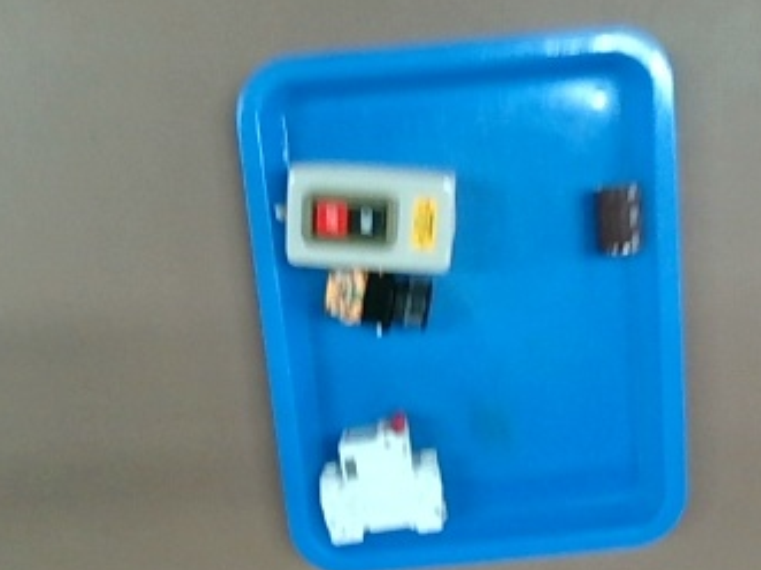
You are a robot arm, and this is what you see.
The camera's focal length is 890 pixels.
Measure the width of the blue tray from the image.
Probably around 26.0 cm.
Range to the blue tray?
Roughly 59.7 cm from the viewpoint.
